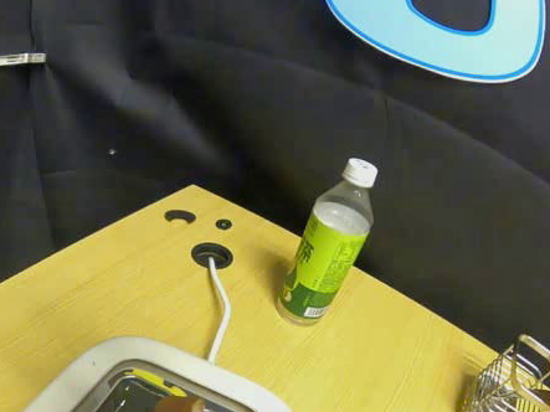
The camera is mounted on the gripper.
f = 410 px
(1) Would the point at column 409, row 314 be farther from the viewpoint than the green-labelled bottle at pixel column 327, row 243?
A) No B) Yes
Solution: B) Yes
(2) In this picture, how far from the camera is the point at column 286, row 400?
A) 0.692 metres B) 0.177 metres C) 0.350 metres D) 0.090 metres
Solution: C) 0.350 metres
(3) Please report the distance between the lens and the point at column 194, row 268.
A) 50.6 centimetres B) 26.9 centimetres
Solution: A) 50.6 centimetres
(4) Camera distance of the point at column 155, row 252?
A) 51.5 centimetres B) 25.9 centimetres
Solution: A) 51.5 centimetres
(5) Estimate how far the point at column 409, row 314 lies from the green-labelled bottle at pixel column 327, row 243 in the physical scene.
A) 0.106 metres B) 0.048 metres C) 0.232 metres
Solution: C) 0.232 metres
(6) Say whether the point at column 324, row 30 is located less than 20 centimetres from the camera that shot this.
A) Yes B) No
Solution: B) No
